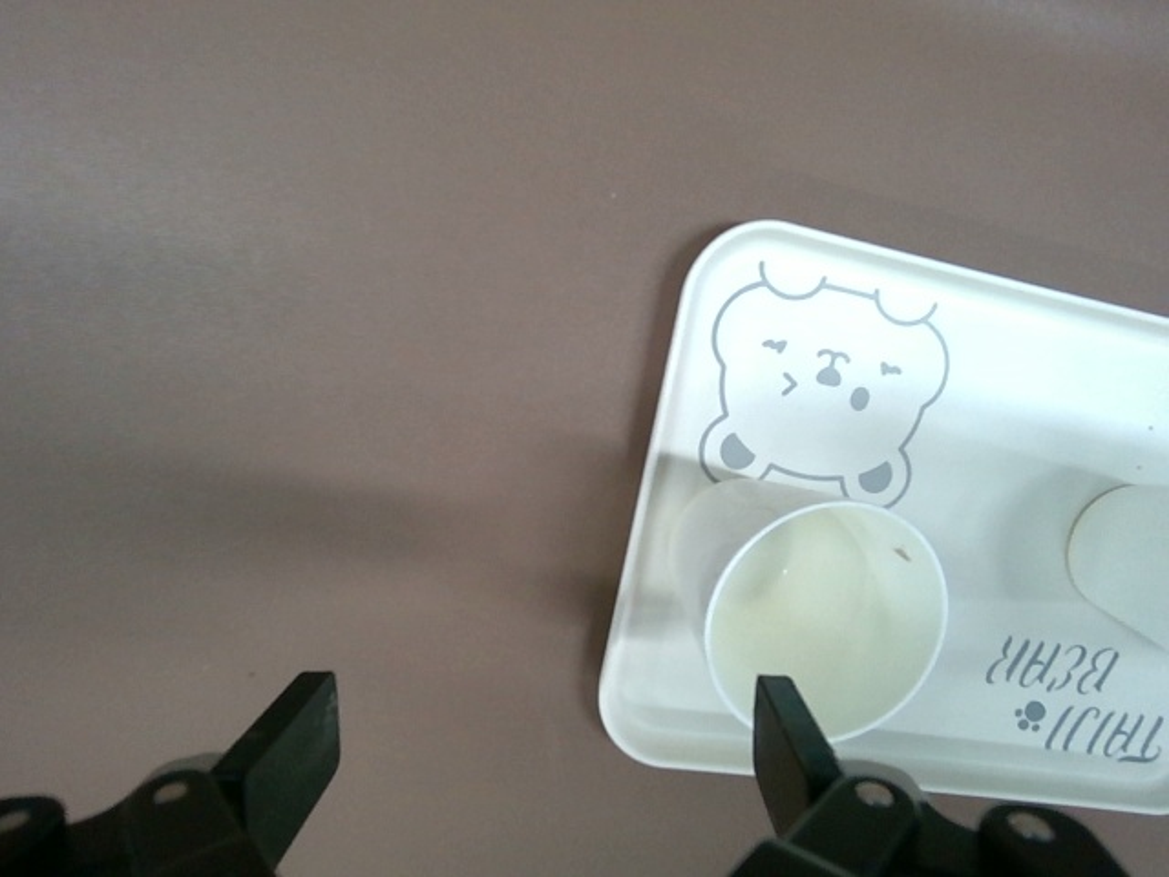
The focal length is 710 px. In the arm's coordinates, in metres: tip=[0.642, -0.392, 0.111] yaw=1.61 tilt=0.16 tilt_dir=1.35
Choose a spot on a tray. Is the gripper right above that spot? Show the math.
Tray: pixel (976, 402)
Where the gripper would land: (518, 567)
Offset right in the picture ≈ 0.193 m
Offset up in the picture ≈ 0.058 m
Picture right, in the arm's axes = (cos(yaw), sin(yaw)) = (cos(1.61), sin(1.61)) = (-0.039, 0.999)
Picture up, in the arm's axes = (-sin(yaw), cos(yaw)) = (-0.999, -0.039)
Move = offset right × picture right + offset up × picture up = 0.193 × (-0.039, 0.999) + 0.058 × (-0.999, -0.039) = (-0.065, 0.191) m
New position = tip + move = (0.642, -0.392) + (-0.065, 0.191) = (0.577, -0.201) m
Distance to move = √((-0.065)² + 0.191²) = 0.202 m
Lined up (within 0.02 m)? 0.202 ≥ 0.02, so no
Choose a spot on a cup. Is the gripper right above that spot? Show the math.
Cup: pixel (1118, 543)
Where the gripper would land: (518, 567)
Offset right in the picture ≈ 0.252 m
Offset up in the picture ≈ -0.002 m
Picture right, in the arm's axes = (cos(yaw), sin(yaw)) = (cos(1.61), sin(1.61)) = (-0.039, 0.999)
Picture up, in the arm's axes = (-sin(yaw), cos(yaw)) = (-0.999, -0.039)
Move = offset right × picture right + offset up × picture up = 0.252 × (-0.039, 0.999) + (-0.002) × (-0.999, -0.039) = (-0.008, 0.252) m
New position = tip + move = (0.642, -0.392) + (-0.008, 0.252) = (0.634, -0.140) m
Distance to move = √((-0.008)² + 0.252²) = 0.252 m
Lined up (within 0.02 m)? 0.252 ≥ 0.02, so no
